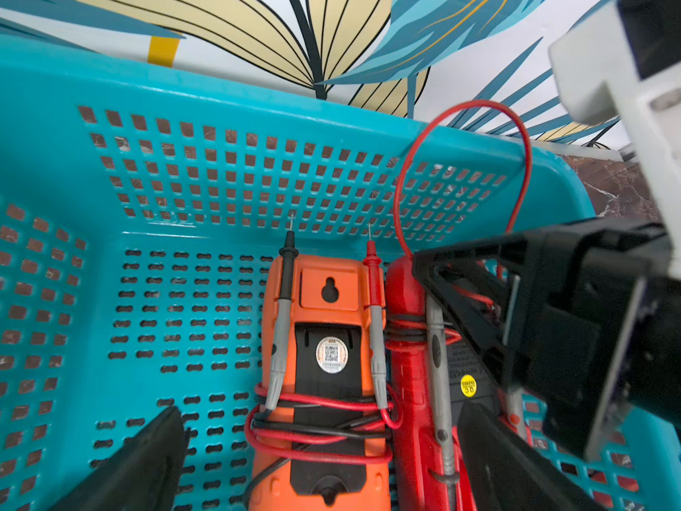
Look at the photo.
What is the projected distance from the fingertips to the orange multimeter seen at (326, 309) along the approach direction?
A: 4.5 cm
B: 8.9 cm
C: 3.2 cm
D: 6.3 cm
Answer: B
